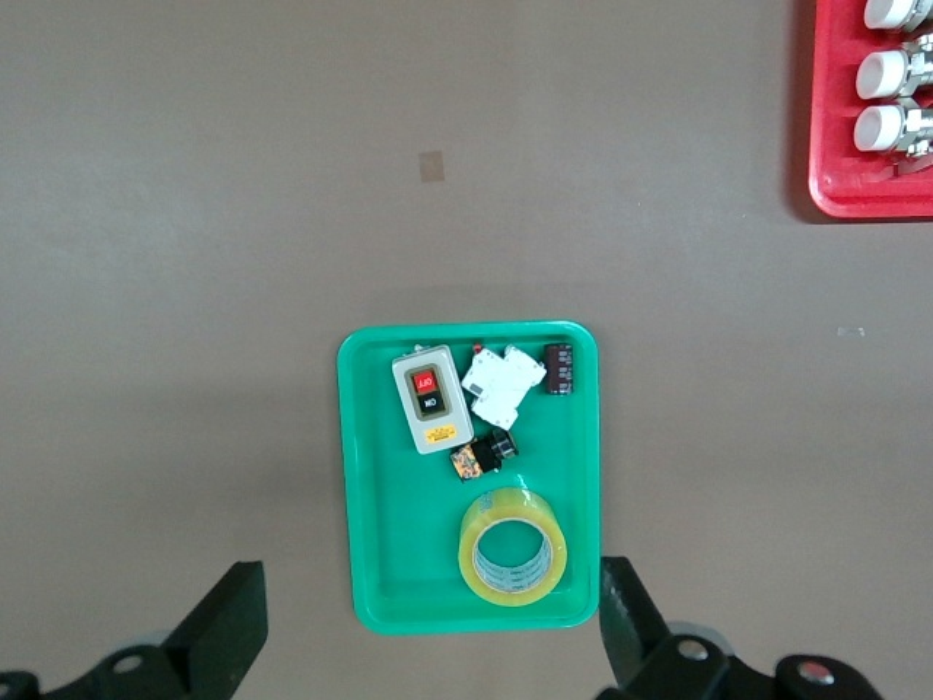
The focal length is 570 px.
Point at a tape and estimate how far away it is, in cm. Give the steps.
Location: (513, 586)
Opposite edges: (513, 487), (513, 605)
Apparent span = 605 - 487 = 118 px
Real span ≈ 12.0 cm
Depth = focal length · real span / apparent span = 570 · 12.0 / 118 = 58.0 cm
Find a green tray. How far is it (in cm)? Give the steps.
Location: (410, 502)
Opposite edges: (466, 325), (478, 631)
Apparent span = √((478 - 466)² + (631 - 325)²) = 306 px
Real span ≈ 33.0 cm
Depth = focal length · real span / apparent span = 570 · 33.0 / 306 = 61.5 cm
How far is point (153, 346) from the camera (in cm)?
59.4
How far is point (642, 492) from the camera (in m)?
0.620
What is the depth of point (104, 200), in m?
0.573
